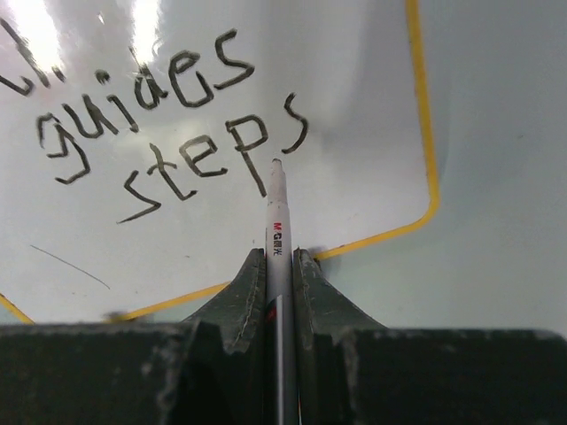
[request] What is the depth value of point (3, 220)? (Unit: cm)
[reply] 21.9
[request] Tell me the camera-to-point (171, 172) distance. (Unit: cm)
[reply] 21.1
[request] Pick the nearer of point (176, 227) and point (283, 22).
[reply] point (283, 22)
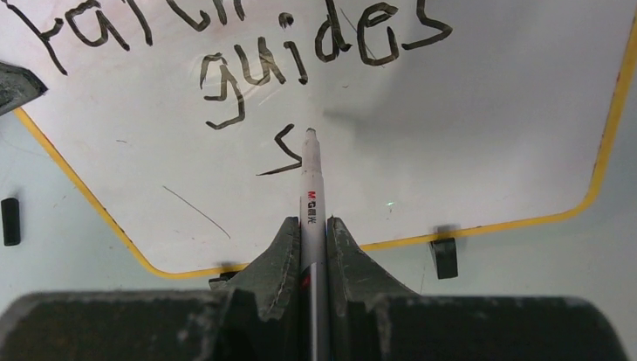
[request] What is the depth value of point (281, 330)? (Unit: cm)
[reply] 6.2
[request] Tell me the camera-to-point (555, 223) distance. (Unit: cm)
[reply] 24.4
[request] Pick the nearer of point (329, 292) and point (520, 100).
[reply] point (329, 292)
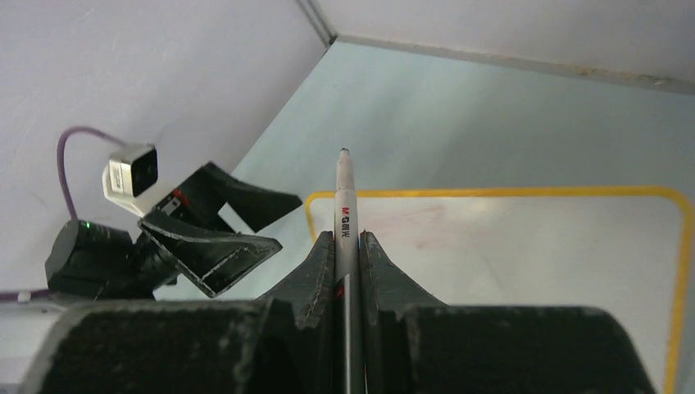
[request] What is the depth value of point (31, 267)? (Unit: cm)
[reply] 60.6
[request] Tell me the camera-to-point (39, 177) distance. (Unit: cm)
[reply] 56.8
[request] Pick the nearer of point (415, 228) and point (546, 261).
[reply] point (546, 261)
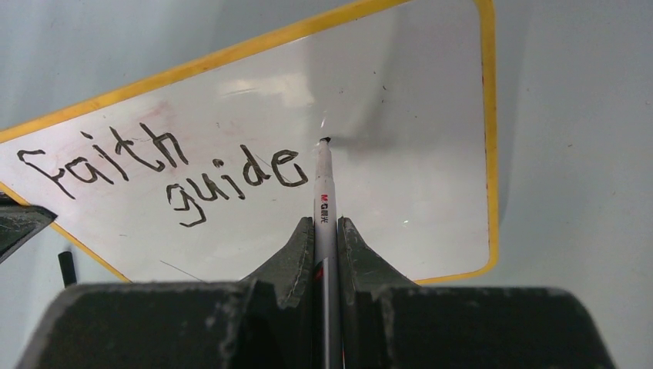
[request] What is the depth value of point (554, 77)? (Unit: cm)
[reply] 26.9
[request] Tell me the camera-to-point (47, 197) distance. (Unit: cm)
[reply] 21.6
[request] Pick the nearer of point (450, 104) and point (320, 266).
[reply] point (320, 266)
